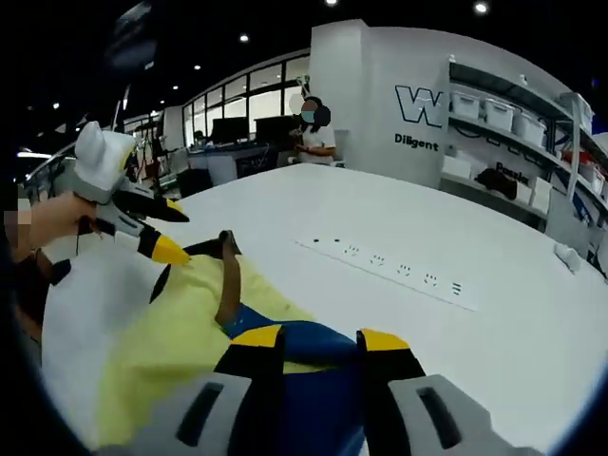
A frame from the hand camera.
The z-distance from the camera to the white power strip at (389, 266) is 27.0 centimeters.
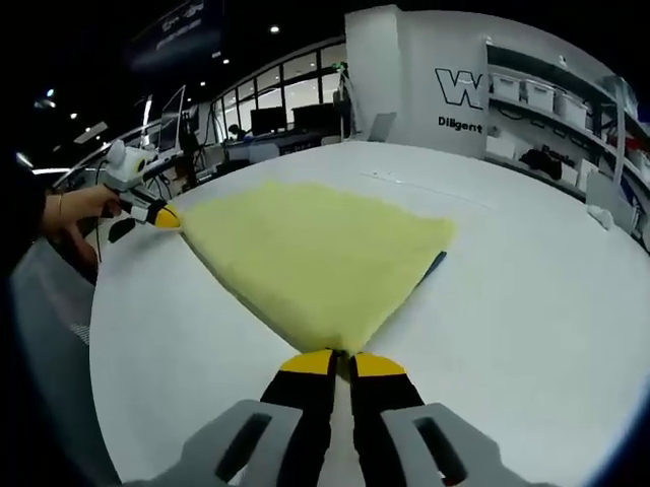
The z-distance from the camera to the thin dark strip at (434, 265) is 18.6 centimeters.
